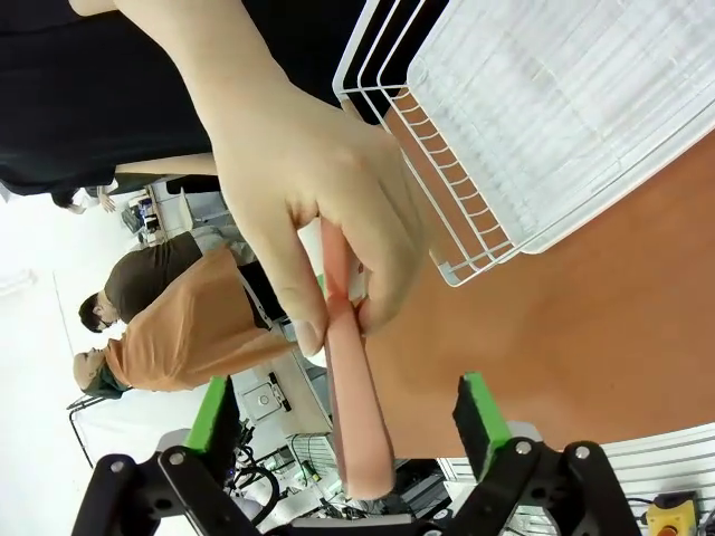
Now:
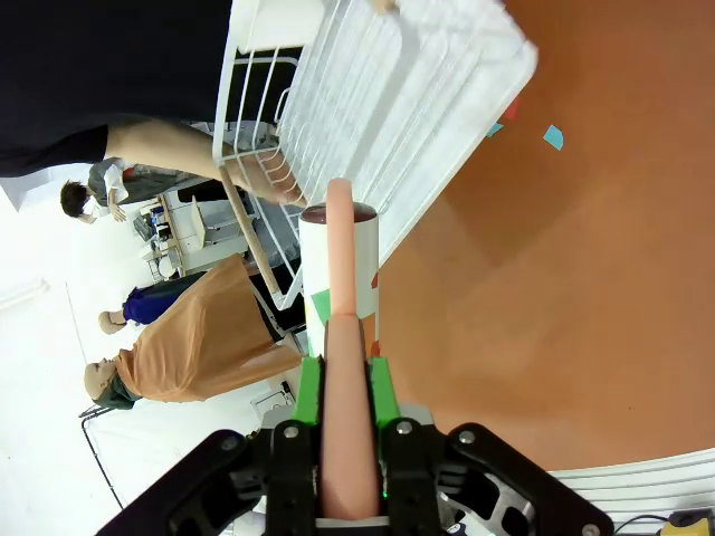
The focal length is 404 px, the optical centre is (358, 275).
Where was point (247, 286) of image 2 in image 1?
[236, 276]
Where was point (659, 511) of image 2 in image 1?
[644, 494]
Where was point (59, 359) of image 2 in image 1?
[46, 350]
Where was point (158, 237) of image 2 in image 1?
[145, 229]
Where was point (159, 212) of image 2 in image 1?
[147, 204]
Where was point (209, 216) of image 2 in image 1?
[197, 208]
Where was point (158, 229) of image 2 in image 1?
[146, 221]
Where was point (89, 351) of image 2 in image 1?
[75, 342]
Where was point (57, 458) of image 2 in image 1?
[44, 450]
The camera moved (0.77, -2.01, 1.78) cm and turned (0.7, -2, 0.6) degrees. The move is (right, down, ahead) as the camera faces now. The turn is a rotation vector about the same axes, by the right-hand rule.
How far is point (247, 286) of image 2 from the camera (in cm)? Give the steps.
In image 1: (236, 276)
Lens distortion: small
Corrected for the turn = (236, 276) rotated by (-0.7, 2, -0.6) degrees = (251, 282)
Parallax in x = 251 - 247 = 4 px, too small to triangulate
Estimated depth ≈ 163.1 cm
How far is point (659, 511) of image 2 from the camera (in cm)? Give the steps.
In image 1: (644, 494)
Lens distortion: too large to triangulate
Estimated depth ≈ 45.0 cm
